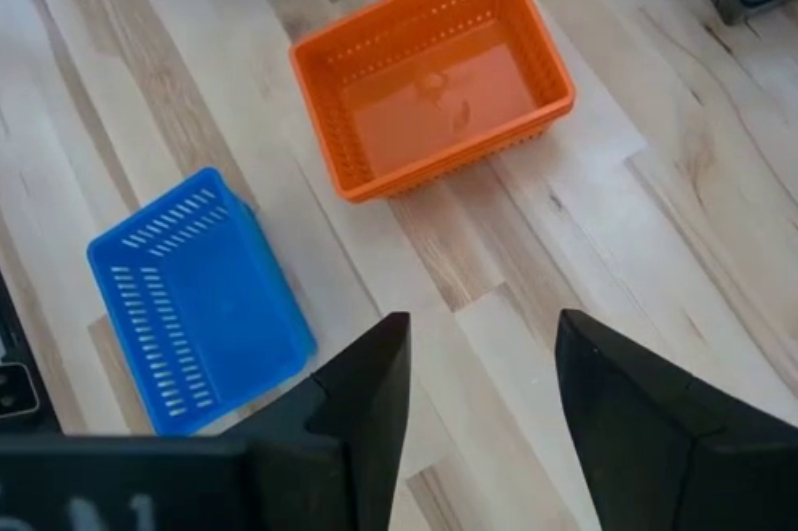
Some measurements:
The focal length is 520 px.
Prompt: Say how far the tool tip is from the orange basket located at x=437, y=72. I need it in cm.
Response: 31.4 centimeters

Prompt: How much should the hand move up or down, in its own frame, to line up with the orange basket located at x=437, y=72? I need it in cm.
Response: up: 4.1 centimeters

